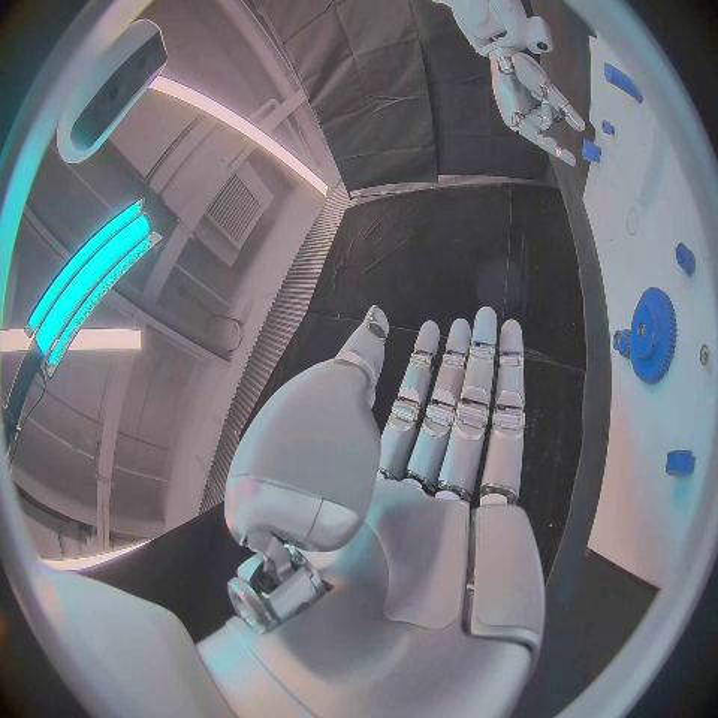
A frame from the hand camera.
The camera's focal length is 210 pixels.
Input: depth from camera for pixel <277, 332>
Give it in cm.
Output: about 133.4 cm
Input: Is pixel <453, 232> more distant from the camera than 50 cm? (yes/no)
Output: yes
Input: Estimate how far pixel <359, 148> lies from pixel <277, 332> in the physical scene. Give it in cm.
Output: about 115.7 cm
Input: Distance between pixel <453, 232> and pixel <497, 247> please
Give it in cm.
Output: about 23.2 cm
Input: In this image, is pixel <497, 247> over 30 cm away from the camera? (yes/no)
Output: yes
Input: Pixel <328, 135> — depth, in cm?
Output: about 102.5 cm
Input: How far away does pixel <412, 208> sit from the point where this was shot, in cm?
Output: about 108.1 cm
